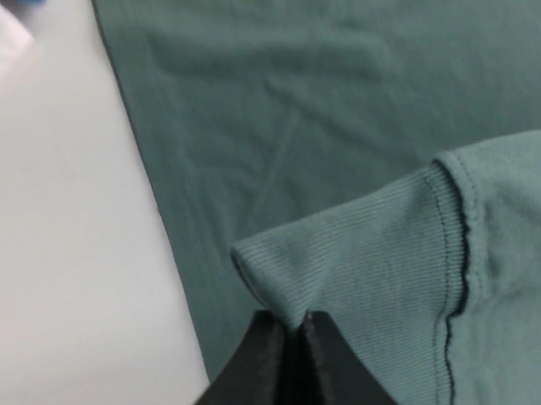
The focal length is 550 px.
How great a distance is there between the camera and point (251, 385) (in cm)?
8.4

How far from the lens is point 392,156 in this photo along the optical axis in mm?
300

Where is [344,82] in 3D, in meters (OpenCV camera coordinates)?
(0.041, -0.067, 0.310)

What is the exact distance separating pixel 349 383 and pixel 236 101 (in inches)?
9.80

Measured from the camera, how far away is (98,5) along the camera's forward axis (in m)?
0.342

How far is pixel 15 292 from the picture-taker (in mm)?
310

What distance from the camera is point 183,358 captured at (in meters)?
0.289

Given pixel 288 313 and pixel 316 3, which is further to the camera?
pixel 316 3

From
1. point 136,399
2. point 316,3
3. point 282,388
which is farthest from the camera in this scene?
point 316,3

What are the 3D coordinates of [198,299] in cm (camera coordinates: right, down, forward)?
(-3.8, 5.2, 29.5)

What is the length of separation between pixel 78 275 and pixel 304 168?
13.7cm

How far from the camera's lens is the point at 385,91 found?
30.7 cm

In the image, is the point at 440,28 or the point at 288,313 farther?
the point at 440,28

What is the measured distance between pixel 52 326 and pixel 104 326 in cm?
2.9

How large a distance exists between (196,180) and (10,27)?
0.139 m

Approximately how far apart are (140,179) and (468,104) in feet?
0.608

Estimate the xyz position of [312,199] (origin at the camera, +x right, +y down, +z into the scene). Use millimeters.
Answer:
(23, -2, 299)

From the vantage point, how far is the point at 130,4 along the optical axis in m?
0.339

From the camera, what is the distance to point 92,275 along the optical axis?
30.6 centimetres

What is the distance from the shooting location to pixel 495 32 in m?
0.305

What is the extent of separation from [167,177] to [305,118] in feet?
0.275

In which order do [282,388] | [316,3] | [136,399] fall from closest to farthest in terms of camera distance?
1. [282,388]
2. [136,399]
3. [316,3]

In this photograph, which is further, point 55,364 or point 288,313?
point 55,364
